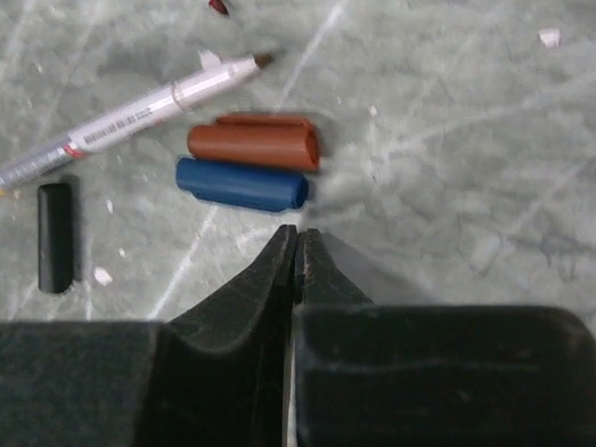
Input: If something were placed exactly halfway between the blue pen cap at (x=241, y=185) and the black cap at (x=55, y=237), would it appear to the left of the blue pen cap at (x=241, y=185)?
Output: yes
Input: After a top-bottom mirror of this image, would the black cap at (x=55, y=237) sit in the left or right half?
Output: left
